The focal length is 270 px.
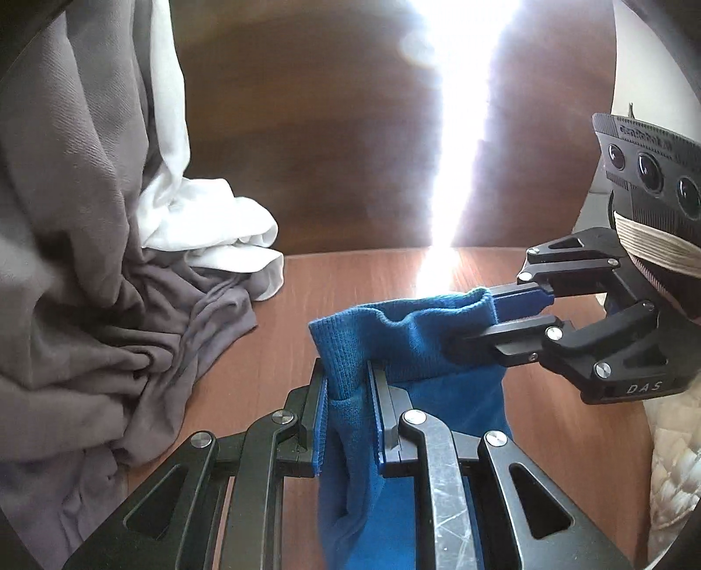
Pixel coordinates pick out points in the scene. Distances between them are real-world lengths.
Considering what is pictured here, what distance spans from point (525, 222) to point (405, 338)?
338 mm

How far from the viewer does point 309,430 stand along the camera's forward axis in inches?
2.77

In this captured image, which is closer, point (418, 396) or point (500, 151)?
point (418, 396)

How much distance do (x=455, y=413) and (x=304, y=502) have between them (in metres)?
0.14

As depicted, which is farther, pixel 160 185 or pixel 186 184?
pixel 186 184

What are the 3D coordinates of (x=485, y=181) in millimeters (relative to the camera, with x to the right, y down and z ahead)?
(164, -138, 274)

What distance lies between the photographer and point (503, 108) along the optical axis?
199mm

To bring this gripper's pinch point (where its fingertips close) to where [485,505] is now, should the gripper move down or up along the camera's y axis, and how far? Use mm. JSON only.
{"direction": "down", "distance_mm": 20}

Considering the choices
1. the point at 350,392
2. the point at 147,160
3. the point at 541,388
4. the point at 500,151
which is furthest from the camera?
the point at 500,151

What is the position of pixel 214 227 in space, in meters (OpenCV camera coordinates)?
(-0.124, -0.064, 0.222)

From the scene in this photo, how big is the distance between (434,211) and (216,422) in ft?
1.09

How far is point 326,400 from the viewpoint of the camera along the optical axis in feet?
0.30

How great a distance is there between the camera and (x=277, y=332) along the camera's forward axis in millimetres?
274

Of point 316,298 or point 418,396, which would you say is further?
point 316,298

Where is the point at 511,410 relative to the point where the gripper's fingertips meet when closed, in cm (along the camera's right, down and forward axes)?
(14.7, 6.8, 6.5)

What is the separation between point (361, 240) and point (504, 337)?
0.877 ft

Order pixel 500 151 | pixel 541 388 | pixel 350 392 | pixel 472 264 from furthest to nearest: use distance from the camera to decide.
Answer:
pixel 472 264
pixel 500 151
pixel 541 388
pixel 350 392

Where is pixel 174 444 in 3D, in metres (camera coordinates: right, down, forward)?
(-0.167, 0.141, 0.189)

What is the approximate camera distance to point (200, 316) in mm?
232

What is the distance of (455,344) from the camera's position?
9.5 centimetres

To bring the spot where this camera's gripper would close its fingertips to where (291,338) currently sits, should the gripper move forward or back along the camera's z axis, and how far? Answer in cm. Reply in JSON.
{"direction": "forward", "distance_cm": 13.7}

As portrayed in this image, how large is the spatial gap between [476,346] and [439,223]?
26.4cm

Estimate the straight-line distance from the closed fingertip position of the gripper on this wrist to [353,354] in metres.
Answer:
0.03

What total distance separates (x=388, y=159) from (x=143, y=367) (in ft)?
1.02

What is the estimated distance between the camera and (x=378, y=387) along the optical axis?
8.9 centimetres

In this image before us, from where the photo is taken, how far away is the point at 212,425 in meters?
0.21

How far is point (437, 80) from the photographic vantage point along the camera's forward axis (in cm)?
18.6
